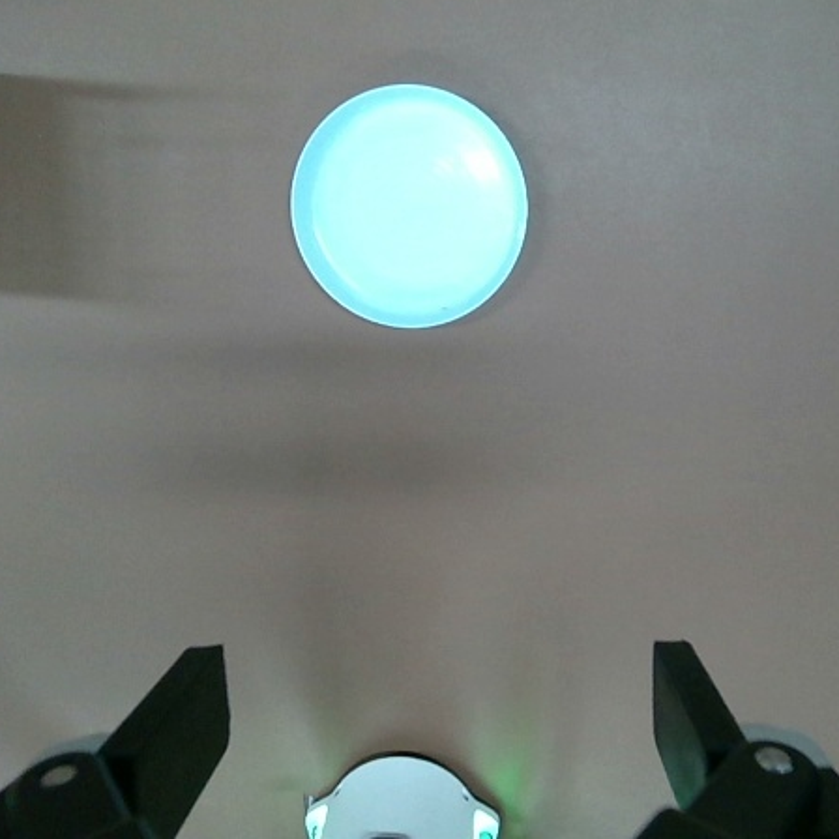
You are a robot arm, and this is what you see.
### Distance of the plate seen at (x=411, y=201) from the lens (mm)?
571 millimeters.

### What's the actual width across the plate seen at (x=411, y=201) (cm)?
Close to 18.2 centimeters.

